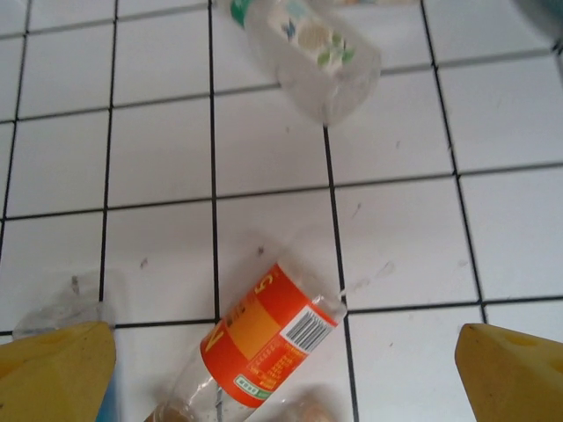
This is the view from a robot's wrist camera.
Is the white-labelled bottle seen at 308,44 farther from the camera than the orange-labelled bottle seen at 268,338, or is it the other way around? The white-labelled bottle
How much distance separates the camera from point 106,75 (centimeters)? 33.9 centimeters
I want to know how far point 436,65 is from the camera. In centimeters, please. 30.1 centimeters
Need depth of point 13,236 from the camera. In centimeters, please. 31.2 centimeters
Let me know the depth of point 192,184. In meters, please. 0.303 meters
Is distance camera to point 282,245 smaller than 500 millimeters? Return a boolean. True
